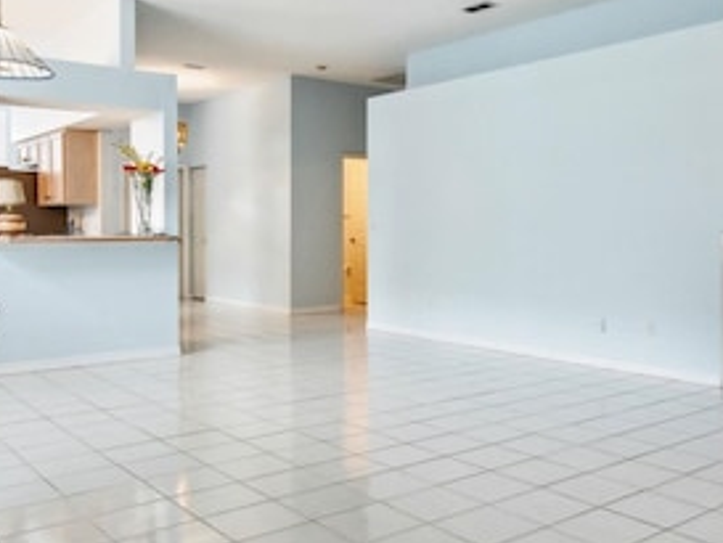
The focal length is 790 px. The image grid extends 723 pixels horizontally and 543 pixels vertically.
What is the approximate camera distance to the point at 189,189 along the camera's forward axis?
12.3 meters

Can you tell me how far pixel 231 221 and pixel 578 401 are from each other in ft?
23.7

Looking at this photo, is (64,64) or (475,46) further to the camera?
(475,46)

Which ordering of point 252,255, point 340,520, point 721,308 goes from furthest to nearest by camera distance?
point 252,255 → point 721,308 → point 340,520

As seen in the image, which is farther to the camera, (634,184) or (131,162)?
(131,162)

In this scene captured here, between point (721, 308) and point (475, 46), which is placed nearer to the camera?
point (721, 308)

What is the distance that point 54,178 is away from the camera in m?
8.99

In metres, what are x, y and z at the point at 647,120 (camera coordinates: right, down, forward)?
(2.15, -1.13, 5.63)

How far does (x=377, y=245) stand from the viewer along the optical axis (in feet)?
28.9

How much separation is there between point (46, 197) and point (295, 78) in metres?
3.22

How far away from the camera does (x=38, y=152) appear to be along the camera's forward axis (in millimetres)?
9479

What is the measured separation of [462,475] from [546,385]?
7.07ft

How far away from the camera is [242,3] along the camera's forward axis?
6.79 metres

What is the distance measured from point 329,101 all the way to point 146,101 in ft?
12.4

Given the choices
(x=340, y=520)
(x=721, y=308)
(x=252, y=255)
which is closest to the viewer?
(x=340, y=520)

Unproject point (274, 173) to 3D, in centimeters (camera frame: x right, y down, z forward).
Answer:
(-108, -129, 1037)

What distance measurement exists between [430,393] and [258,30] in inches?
165

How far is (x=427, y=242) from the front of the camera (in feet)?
26.4

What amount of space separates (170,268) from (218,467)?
11.8 ft

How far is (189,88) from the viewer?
10921 mm

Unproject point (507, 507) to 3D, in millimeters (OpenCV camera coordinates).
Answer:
(595, 940, 3126)

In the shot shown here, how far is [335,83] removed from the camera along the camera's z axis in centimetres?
1040

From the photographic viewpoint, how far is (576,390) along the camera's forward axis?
5301mm
